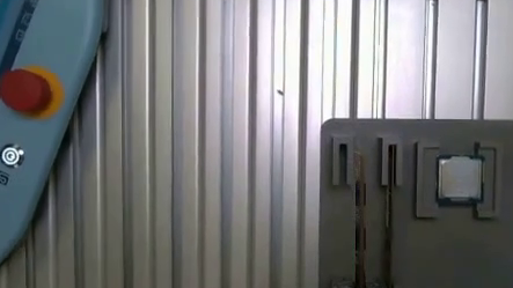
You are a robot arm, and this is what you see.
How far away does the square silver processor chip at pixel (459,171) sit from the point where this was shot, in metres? 0.342 m
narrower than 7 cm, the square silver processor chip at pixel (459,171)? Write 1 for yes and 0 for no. 1
